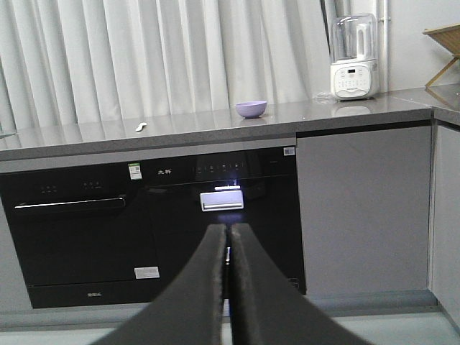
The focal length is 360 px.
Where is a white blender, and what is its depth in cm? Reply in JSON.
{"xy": [353, 52], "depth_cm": 162.2}
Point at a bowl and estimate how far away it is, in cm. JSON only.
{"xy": [251, 109], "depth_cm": 141.0}
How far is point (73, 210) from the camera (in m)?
1.406
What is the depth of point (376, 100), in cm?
153.5
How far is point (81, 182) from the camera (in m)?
1.397
